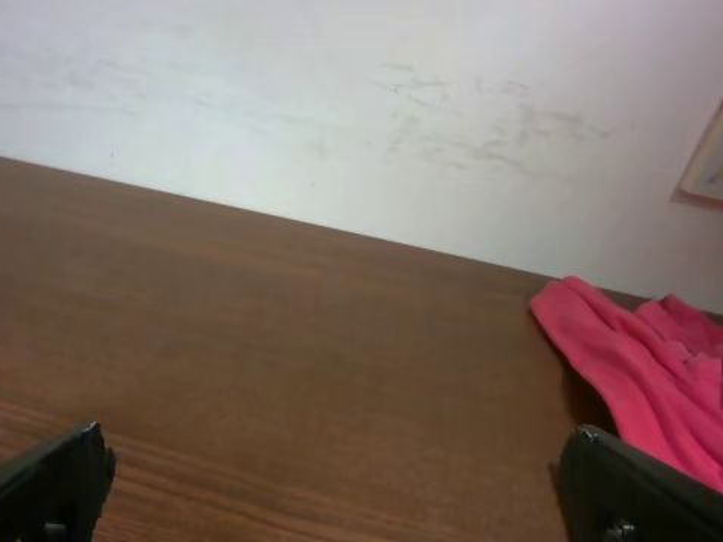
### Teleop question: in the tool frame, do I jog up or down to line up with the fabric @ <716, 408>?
down

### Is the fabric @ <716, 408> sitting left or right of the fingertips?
right

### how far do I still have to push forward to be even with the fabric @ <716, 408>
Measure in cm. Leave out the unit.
23.2

